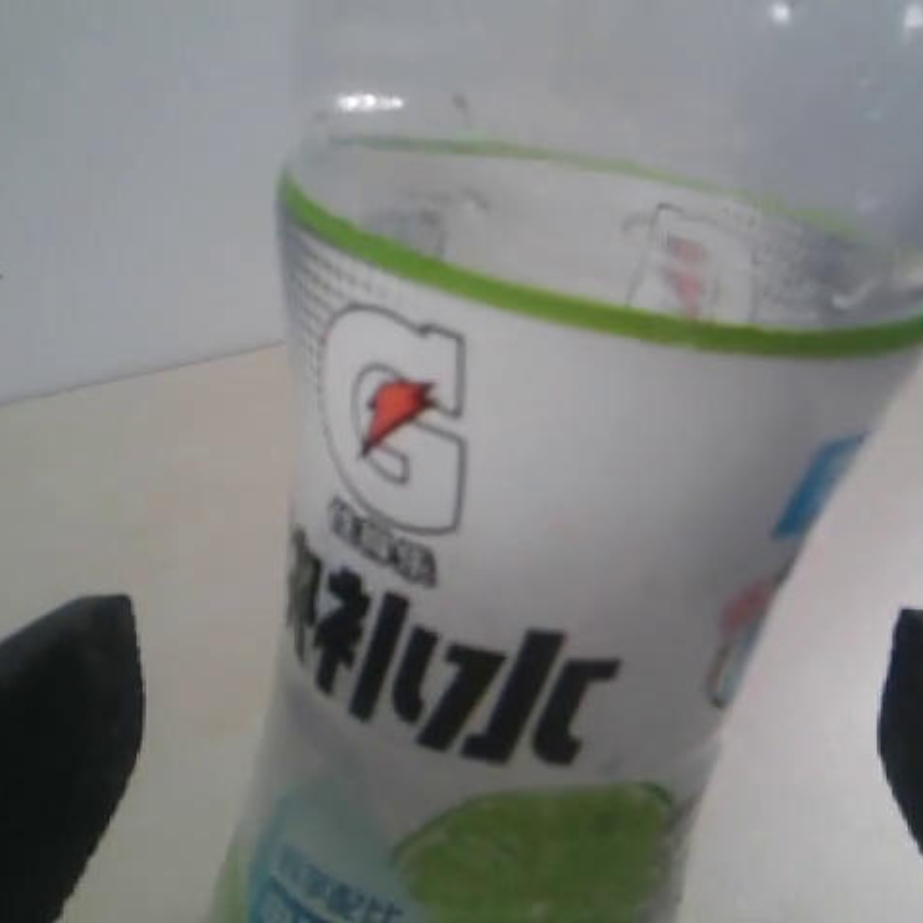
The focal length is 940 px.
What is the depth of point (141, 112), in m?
0.288
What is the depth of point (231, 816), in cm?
17.0
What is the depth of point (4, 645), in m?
0.100
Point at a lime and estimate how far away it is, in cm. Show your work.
Pixel: (562, 854)
Endpoints: (397, 853), (664, 853)
Size in pixels = 664 - 397 = 267 px
True size: about 3.1 cm
Depth = focal length * true size / size in pixels = 940 * 3.1 / 267 = 10.9 cm
